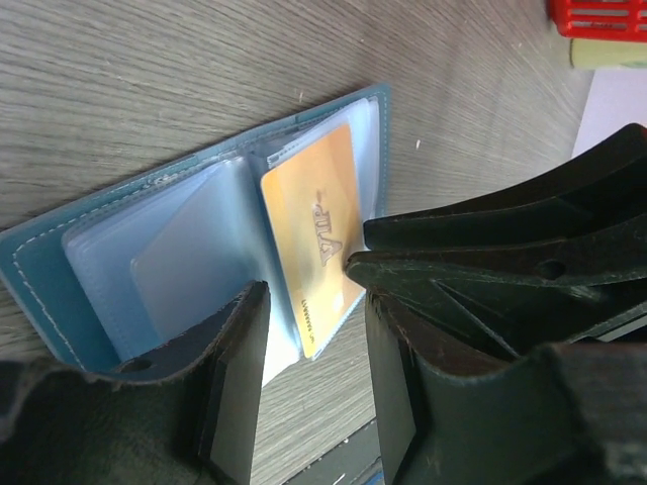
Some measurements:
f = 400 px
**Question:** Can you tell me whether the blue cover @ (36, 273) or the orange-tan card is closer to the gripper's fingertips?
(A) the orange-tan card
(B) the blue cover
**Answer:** (A) the orange-tan card

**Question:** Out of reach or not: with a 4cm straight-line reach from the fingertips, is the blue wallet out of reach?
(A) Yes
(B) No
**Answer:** (A) Yes

